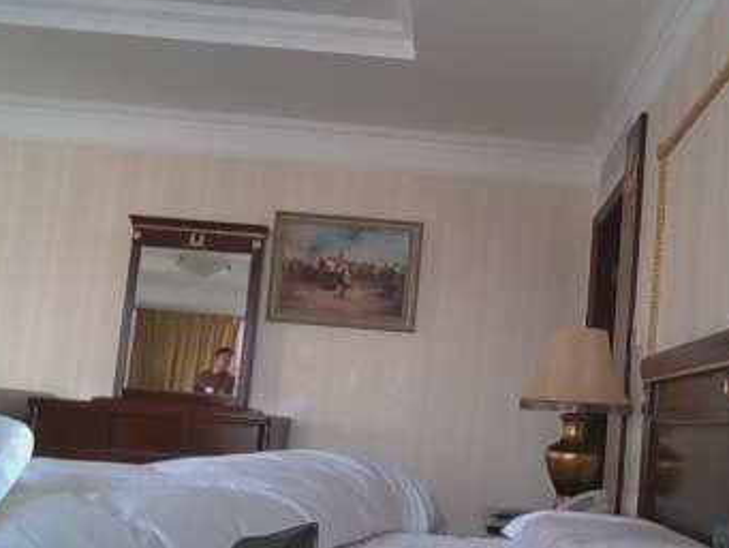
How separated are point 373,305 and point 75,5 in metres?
1.958

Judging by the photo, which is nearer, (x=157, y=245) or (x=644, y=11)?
(x=644, y=11)

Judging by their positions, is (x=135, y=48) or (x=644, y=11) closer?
(x=644, y=11)

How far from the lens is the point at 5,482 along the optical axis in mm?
1288

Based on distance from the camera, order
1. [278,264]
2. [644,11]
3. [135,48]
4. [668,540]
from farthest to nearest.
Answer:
[278,264] > [135,48] > [644,11] > [668,540]

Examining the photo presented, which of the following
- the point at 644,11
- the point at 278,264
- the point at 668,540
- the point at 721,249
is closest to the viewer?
the point at 668,540

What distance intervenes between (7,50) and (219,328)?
1.639 m

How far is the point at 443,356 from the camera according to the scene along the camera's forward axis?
4.496 meters

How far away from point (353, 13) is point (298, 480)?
235.2cm

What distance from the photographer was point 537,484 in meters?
4.310

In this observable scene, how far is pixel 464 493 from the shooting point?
434.8 cm

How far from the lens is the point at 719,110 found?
2.382 m

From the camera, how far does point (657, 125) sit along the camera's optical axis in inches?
125.96

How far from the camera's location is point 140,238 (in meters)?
4.721

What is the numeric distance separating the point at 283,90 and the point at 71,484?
122.81 inches

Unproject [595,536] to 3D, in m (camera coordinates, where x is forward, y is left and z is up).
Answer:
(1.903, -0.548, -0.624)

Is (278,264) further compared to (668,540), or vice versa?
(278,264)

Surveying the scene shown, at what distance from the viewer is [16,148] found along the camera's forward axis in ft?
16.196

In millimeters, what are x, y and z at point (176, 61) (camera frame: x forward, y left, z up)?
(4148, 857, 981)

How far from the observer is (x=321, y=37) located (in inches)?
150.02

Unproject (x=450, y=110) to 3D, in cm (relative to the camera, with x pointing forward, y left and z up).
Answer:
(432.3, -44.4, 82.6)

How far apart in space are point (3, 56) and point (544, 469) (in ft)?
11.053

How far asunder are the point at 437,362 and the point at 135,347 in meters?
1.605
